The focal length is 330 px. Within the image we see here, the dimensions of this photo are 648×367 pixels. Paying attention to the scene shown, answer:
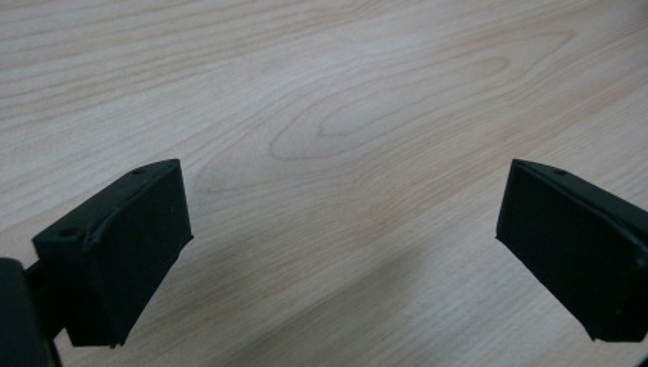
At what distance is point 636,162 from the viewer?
0.514 ft

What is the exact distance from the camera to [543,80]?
6.52 inches

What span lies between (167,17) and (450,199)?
14.5 cm

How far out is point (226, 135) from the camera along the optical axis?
0.13 meters

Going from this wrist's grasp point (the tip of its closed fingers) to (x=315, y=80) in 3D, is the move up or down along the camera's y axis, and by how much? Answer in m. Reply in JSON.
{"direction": "up", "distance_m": 0.041}

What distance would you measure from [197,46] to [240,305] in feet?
0.35

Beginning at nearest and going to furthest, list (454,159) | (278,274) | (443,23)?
(278,274), (454,159), (443,23)

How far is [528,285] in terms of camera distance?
128mm

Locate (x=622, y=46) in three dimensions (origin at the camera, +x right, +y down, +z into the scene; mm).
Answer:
(166, -76, 183)

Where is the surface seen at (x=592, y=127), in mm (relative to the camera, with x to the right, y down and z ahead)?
(130, -27, 160)

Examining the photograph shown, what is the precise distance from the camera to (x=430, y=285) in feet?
0.40

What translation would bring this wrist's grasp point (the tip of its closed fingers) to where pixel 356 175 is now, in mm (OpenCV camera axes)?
(8, 1, 25)

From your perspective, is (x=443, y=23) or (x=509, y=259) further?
(x=443, y=23)

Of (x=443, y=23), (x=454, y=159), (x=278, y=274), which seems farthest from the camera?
(x=443, y=23)

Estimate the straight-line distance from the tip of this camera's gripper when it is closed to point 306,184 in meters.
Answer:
0.02

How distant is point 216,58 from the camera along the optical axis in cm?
14.2

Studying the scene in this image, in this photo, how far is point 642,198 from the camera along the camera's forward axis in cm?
15.0

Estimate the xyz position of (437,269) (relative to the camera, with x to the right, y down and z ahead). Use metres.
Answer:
(0.043, 0.032, 0.125)

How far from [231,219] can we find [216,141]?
0.105ft

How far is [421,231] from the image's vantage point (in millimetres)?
129

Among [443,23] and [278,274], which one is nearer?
[278,274]

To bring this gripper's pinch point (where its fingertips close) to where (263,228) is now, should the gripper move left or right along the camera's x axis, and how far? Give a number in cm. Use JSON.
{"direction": "left", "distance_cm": 2.7}

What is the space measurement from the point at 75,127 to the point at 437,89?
0.494 feet

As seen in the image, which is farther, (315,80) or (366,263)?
(315,80)

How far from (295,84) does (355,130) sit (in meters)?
0.03

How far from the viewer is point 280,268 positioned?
0.12 m

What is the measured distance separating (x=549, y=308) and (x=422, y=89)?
103 mm
